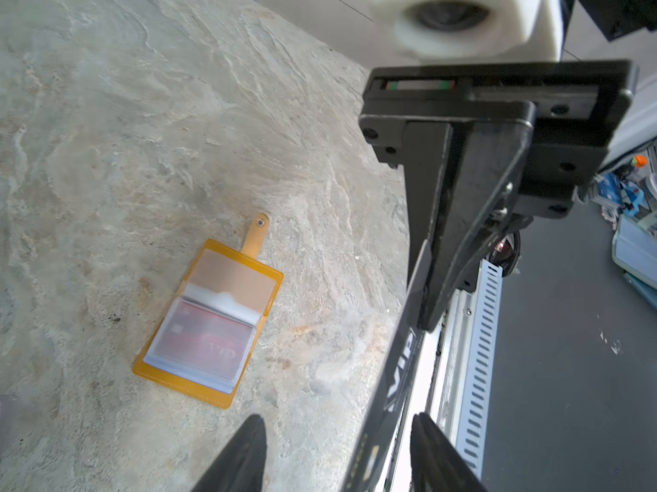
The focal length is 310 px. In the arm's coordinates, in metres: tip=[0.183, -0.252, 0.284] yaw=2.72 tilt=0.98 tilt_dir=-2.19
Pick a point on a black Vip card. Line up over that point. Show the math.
Black Vip card: at (394, 380)
Spot straight below the gripper: (259, 430)
Gap right in the image ≈ 0.030 m
Gap up in the image ≈ 0.017 m
Image right, in the arm's axes = (cos(yaw), sin(yaw)) = (cos(2.72), sin(2.72)) = (-0.912, 0.409)
Image up, in the arm's axes = (-sin(yaw), cos(yaw)) = (-0.409, -0.912)
Move = gap right * image right + gap up * image up = 0.030 * (-0.912, 0.409) + 0.017 * (-0.409, -0.912) = (-0.034, -0.003) m
Goal = tip + move = (0.183, -0.252) + (-0.034, -0.003) = (0.149, -0.255) m
Length of the move = sqrt((-0.034)^2 + (-0.003)^2) = 0.034 m
Lined up already (within 0.02 m)? 0.034 >= 0.02, so no
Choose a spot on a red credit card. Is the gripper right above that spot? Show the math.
Red credit card: at (207, 341)
Spot straight below the gripper: (259, 430)
Gap right in the image ≈ -0.066 m
Gap up in the image ≈ 0.080 m
Image right, in the arm's axes = (cos(yaw), sin(yaw)) = (cos(2.72), sin(2.72)) = (-0.912, 0.409)
Image up, in the arm's axes = (-sin(yaw), cos(yaw)) = (-0.409, -0.912)
Move = gap right * image right + gap up * image up = -0.066 * (-0.912, 0.409) + 0.080 * (-0.409, -0.912) = (0.027, -0.100) m
Goal = tip + move = (0.183, -0.252) + (0.027, -0.100) = (0.210, -0.352) m
Length of the move = sqrt(0.027^2 + (-0.100)^2) = 0.104 m
Lined up (within 0.02 m)? 0.104 >= 0.02, so no
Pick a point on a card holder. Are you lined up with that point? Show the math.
Card holder: at (160, 370)
Spot straight below the gripper: (259, 430)
Gap right in the image ≈ -0.107 m
Gap up in the image ≈ 0.052 m
Image right, in the arm's axes = (cos(yaw), sin(yaw)) = (cos(2.72), sin(2.72)) = (-0.912, 0.409)
Image up, in the arm's axes = (-sin(yaw), cos(yaw)) = (-0.409, -0.912)
Move = gap right * image right + gap up * image up = -0.107 * (-0.912, 0.409) + 0.052 * (-0.409, -0.912) = (0.076, -0.091) m
Goal = tip + move = (0.183, -0.252) + (0.076, -0.091) = (0.259, -0.343) m
Length of the move = sqrt(0.076^2 + (-0.091)^2) = 0.119 m
Lined up (within 0.02 m)? 0.119 >= 0.02, so no
